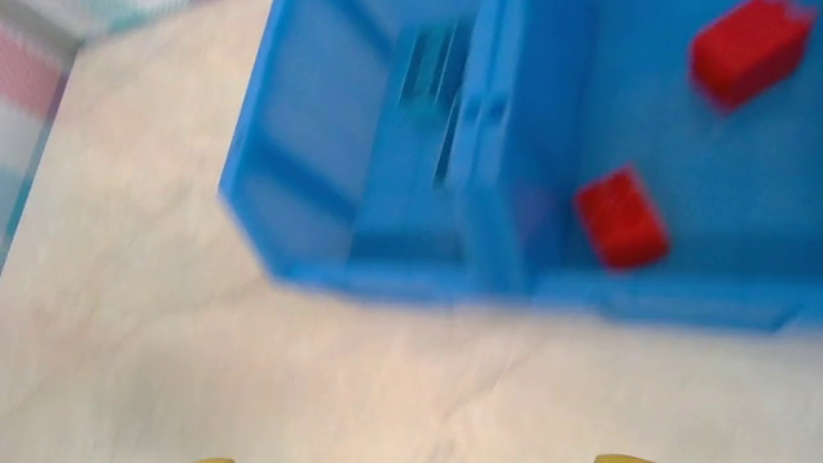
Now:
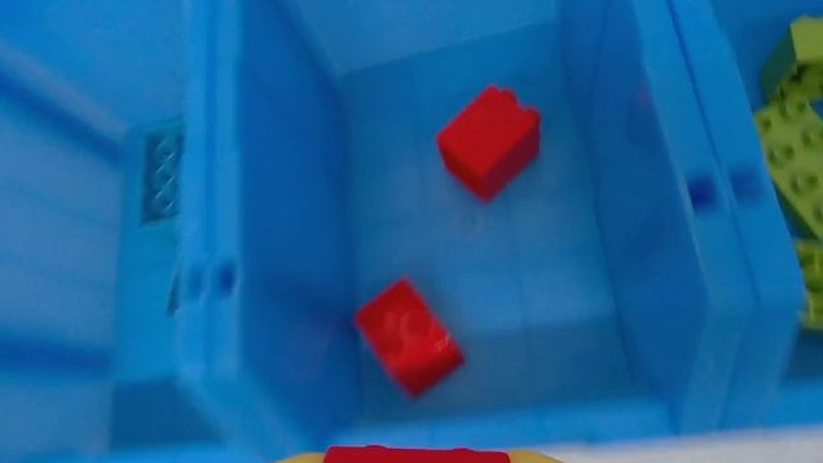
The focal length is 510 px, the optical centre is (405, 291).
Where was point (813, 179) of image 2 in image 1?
out of view
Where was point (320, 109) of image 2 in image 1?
[581, 10]
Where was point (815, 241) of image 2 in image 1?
out of view
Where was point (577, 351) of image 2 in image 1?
[793, 263]
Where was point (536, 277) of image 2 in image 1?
[764, 189]
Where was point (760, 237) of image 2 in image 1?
out of view
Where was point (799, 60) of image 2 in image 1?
out of view
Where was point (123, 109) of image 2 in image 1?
[404, 8]
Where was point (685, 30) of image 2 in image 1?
out of view
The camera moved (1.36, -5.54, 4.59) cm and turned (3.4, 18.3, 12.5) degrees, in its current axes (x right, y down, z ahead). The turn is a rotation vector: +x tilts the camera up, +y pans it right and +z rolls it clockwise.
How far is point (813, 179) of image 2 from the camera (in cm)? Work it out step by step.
Match in image 1: out of view, so can't triangulate
Depth ~ 21.1 cm
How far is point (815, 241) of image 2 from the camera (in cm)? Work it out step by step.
Match in image 1: out of view, so can't triangulate
Depth ~ 20.7 cm
